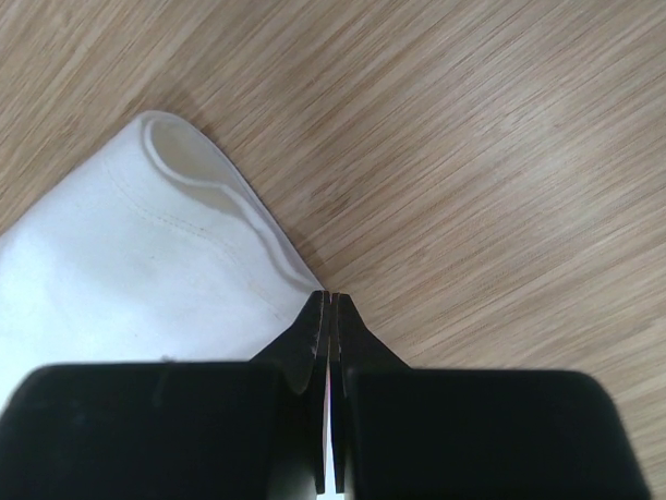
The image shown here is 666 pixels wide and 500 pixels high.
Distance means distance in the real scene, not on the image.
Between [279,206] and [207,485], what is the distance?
126 millimetres

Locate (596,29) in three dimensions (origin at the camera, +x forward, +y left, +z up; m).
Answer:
(0.117, -0.073, 0.061)

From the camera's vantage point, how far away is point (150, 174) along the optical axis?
5.42 inches

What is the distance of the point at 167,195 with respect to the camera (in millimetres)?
141

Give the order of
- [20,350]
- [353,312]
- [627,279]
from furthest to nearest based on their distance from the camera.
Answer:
[20,350], [627,279], [353,312]

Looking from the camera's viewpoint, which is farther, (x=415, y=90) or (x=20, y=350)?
(x=20, y=350)

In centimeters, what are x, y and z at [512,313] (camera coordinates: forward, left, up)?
(15.4, -6.6, -2.3)

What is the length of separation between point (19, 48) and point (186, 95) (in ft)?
0.195

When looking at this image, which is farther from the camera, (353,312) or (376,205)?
(376,205)

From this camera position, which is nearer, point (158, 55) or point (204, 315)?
point (158, 55)

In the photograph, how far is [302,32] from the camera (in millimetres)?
128

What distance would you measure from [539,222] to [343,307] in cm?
7.1

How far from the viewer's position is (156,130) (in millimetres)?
137

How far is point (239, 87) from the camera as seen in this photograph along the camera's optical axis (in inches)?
5.41

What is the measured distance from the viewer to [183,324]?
16.5cm

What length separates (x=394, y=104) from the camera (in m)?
0.132

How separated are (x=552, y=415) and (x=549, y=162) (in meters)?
0.119

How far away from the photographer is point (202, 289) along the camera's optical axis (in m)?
0.157

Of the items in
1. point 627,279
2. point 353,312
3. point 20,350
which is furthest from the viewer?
point 20,350

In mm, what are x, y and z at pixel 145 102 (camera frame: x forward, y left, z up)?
(144, 63, 49)

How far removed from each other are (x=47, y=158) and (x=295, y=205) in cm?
9.4

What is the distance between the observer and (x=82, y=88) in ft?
0.476

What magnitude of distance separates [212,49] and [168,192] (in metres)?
0.047
